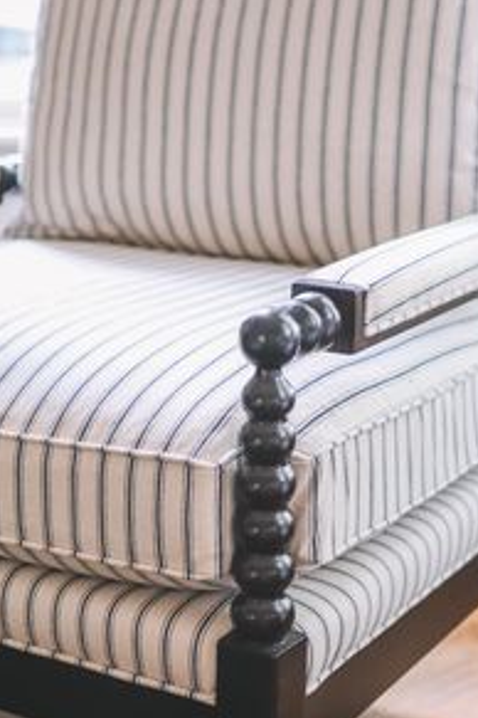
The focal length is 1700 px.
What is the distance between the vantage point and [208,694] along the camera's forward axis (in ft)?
4.61

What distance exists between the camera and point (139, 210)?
201 cm

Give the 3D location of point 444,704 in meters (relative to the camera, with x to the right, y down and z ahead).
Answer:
(0.24, 0.41, 2.06)

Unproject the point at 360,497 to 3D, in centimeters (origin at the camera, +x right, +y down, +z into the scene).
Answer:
(10, 12, 146)

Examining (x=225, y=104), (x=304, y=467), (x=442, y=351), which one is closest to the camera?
(x=304, y=467)

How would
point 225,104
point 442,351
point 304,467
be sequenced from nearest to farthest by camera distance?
point 304,467
point 442,351
point 225,104

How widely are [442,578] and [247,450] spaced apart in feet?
1.40

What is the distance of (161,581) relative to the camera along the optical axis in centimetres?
141

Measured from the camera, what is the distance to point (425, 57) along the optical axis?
185cm

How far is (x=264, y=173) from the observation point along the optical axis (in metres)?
1.92

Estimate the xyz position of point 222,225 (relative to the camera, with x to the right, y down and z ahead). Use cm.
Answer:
(-2, -15, 196)

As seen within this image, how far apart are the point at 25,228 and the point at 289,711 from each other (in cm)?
91

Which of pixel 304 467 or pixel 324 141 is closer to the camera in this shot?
pixel 304 467

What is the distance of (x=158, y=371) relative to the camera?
4.82 ft

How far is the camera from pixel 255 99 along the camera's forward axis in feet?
6.34

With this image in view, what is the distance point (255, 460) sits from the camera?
135 cm

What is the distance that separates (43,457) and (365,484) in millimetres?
277

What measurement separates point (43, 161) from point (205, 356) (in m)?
0.68

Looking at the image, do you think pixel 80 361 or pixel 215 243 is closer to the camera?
pixel 80 361

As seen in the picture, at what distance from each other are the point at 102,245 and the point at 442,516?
591 mm

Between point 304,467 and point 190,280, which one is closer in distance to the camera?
point 304,467

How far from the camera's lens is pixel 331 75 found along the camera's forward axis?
1.89 m

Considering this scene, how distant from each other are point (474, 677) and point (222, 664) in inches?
32.3
